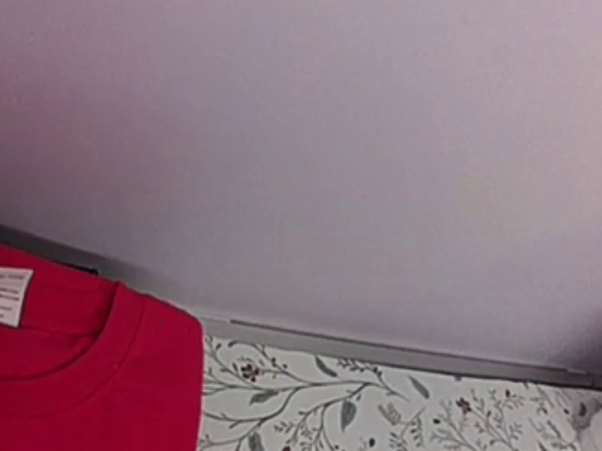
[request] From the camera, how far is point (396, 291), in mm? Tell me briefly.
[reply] Along the camera's viewing axis, point (396, 291) is 546mm out.
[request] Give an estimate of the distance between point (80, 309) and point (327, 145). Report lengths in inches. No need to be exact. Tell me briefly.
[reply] distance from point (80, 309) to point (327, 145) is roughly 7in
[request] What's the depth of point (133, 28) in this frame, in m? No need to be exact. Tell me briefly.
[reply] In camera coordinates, point (133, 28) has a depth of 0.32m.
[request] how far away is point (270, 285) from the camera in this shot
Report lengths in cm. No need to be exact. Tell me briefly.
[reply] The z-distance from the camera to point (270, 285) is 51cm.
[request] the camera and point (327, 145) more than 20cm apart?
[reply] Yes
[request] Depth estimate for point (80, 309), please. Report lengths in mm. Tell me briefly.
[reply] Point (80, 309) appears at a camera distance of 363mm.
